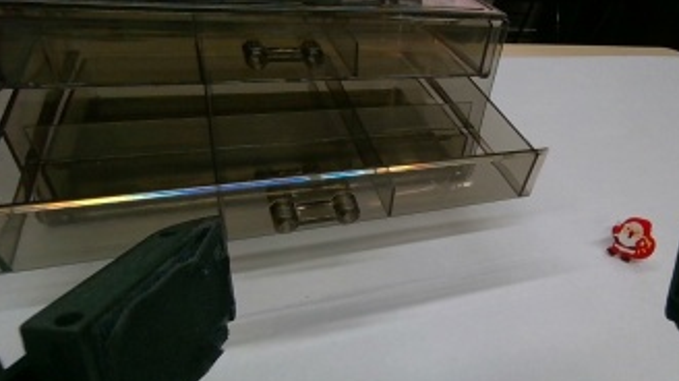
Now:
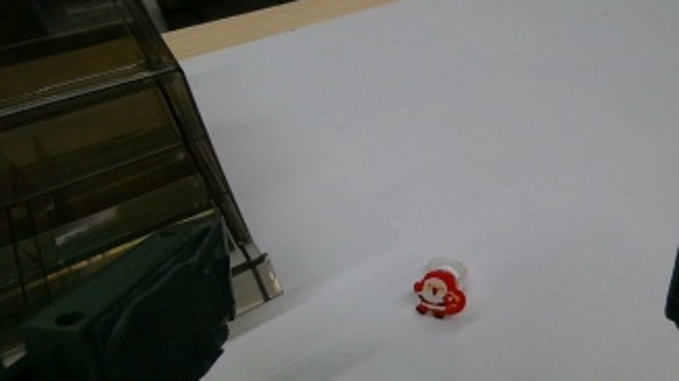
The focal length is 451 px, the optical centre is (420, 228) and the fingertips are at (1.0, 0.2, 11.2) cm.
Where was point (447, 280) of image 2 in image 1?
[645, 225]
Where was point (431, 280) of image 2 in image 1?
[631, 224]
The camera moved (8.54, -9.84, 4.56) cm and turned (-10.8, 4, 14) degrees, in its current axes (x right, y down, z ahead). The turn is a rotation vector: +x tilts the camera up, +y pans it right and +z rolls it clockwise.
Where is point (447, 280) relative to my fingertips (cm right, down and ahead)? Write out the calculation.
In image 1: (645, 225)
Lens distortion: small
With the camera's turn undone = (645, 225) rotated by (10.8, -4, -14) degrees = (596, 90)
Disparity in y = 90 − 280 = -190 px
Pixels from centre = 90 − 228 = -138 px
Depth = (focal length × move down − pixels from centre × move ahead) ÷ disparity = (451 × (-9.84) − (-138) × 4.56) ÷ (-190) = (-4437.84 − (-629.28)) ÷ (-190) = -3808.56 ÷ (-190) = 20.0 cm
Right of the camera = (x − centre x) × depth ÷ focal length = (447 − 420) × 20.0 ÷ 451 = 1.2 cm
Down from the camera = (y − centre y) × depth ÷ focal length = (280 − 228) × 20.0 ÷ 451 = 2.3 cm
From the fingertips = (right, down, depth) − fingertips = (1.2, 2.3, 20.0) − (1.0, 0.2, 11.2) = (0.2, 2.1, 8.8) cm
Between the fingers? no
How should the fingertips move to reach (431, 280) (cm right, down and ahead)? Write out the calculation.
In image 1: (631, 224)
Lens distortion: small
With the camera's turn undone = (631, 224) rotated by (10.8, -4, -14) degrees = (582, 92)
Disparity in y = 92 − 280 = -188 px
Pixels from centre = 92 − 228 = -136 px
Depth = (focal length × move down − pixels from centre × move ahead) ÷ disparity = (451 × (-9.84) − (-136) × 4.56) ÷ (-188) = (-4437.84 − (-620.16)) ÷ (-188) = -3817.68 ÷ (-188) = 20.3 cm
Right of the camera = (x − centre x) × depth ÷ focal length = (431 − 420) × 20.3 ÷ 451 = 0.5 cm
Down from the camera = (y − centre y) × depth ÷ focal length = (280 − 228) × 20.3 ÷ 451 = 2.3 cm
From the fingertips = (right, down, depth) − fingertips = (0.5, 2.3, 20.3) − (1.0, 0.2, 11.2) = (-0.5, 2.1, 9.1) cm
Between the fingers? no
